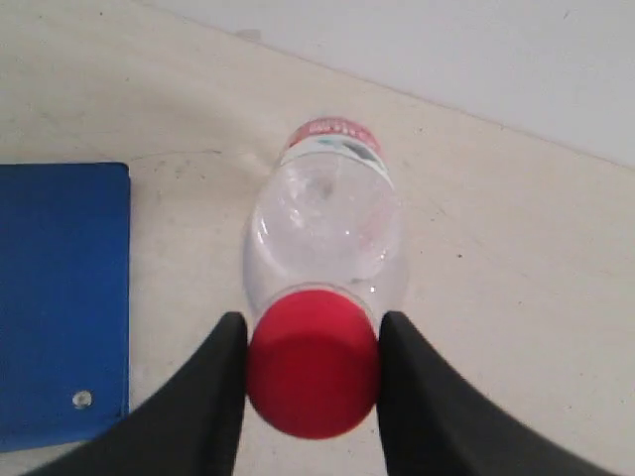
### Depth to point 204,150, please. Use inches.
13.3 in

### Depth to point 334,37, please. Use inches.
15.2 in

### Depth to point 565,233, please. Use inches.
14.1 in

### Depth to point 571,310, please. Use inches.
12.6 in

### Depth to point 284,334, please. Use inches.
4.0 in

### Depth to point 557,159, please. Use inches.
15.7 in

